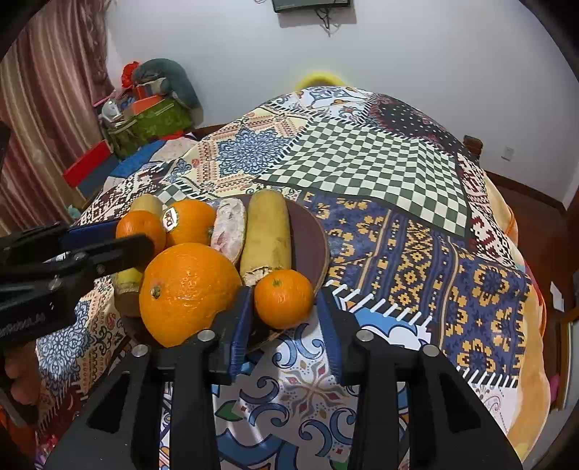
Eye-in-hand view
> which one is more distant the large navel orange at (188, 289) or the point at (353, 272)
The point at (353, 272)
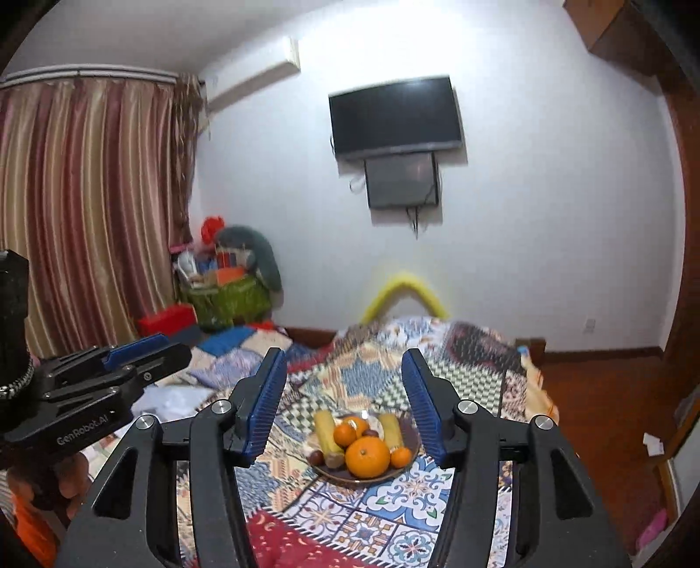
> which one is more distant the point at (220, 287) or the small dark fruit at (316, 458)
The point at (220, 287)
